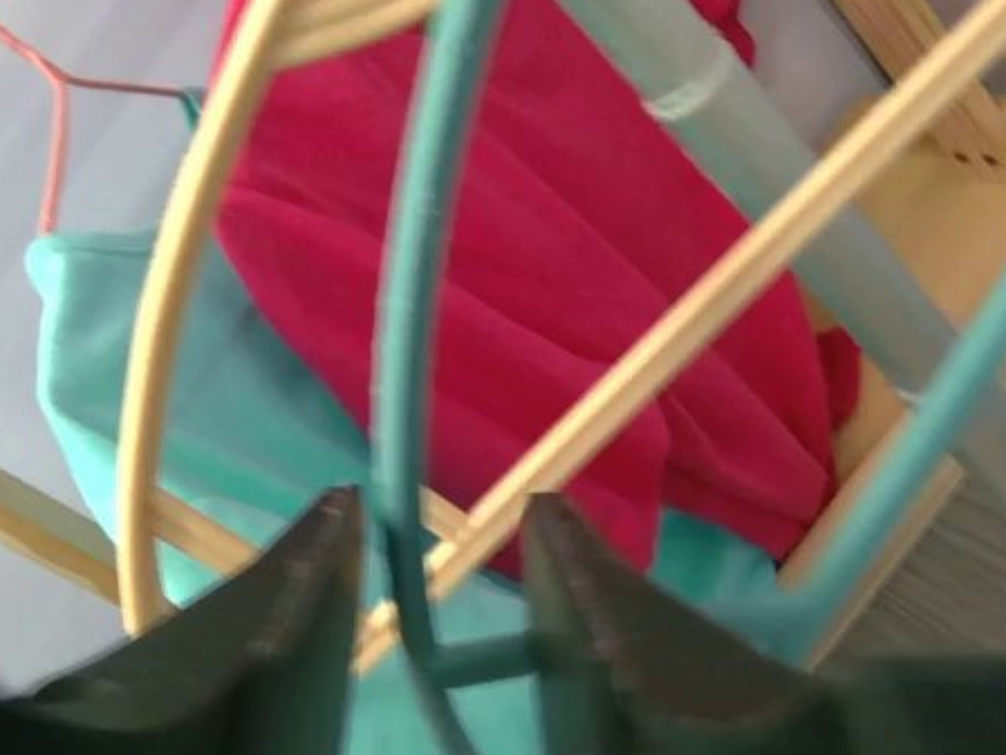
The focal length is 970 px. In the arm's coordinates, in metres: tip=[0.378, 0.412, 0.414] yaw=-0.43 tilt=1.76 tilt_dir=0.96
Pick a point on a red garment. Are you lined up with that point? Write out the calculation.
Red garment: pixel (592, 225)
Spot straight below the gripper: below the image
Gap right in the image: about -0.020 m
Gap up in the image: about 0.317 m
Image right, in the arm's axes = (cos(yaw), sin(yaw)) = (cos(-0.43), sin(-0.43)) = (0.909, -0.417)
Image up, in the arm's axes = (-sin(yaw), cos(yaw)) = (0.417, 0.909)
Move = gap right * image right + gap up * image up = -0.020 * (0.909, -0.417) + 0.317 * (0.417, 0.909) = (0.114, 0.296) m
Target = tip + move = (0.378, 0.412) + (0.114, 0.296) = (0.492, 0.708) m
Length of the move = sqrt(0.114^2 + 0.296^2) = 0.317 m
Lined up (within 0.02 m)? 0.317 >= 0.02, so no
